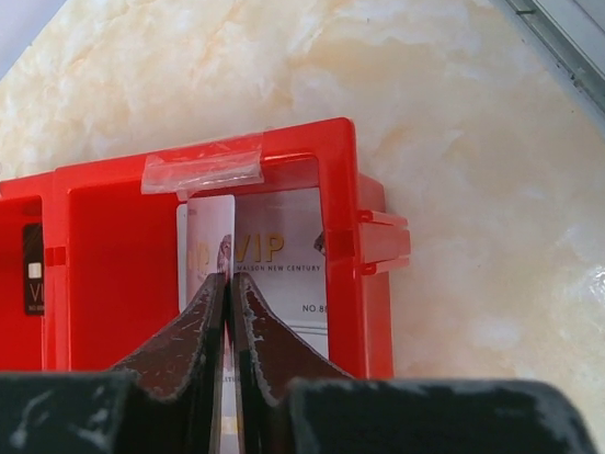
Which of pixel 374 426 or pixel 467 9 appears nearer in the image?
pixel 374 426

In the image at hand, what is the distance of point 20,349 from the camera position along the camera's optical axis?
0.270 metres

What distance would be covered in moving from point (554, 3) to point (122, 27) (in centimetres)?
22.3

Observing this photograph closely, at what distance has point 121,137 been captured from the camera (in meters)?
0.269

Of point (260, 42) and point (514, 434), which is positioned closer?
point (514, 434)

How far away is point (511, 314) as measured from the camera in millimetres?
187

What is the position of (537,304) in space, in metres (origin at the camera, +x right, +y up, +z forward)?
(0.085, -0.028, 0.184)

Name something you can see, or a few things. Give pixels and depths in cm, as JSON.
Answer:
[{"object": "VIP card", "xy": [287, 263], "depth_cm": 20.4}, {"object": "dark card", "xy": [32, 283], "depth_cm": 26.2}, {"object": "red bin", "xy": [106, 186], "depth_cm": 16.7}, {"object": "pale card", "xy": [207, 234], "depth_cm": 20.8}]

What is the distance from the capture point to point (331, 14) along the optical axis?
0.219 m

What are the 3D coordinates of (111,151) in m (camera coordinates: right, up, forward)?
(-0.115, 0.045, 0.271)

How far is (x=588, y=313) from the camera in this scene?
0.178 m

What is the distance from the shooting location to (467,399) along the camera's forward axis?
35mm

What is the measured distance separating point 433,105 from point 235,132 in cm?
9.5

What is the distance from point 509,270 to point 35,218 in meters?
0.245

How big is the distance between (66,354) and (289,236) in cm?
10.0

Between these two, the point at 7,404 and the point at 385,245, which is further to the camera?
the point at 385,245

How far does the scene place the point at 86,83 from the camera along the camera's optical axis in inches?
11.12

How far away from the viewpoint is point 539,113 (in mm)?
186
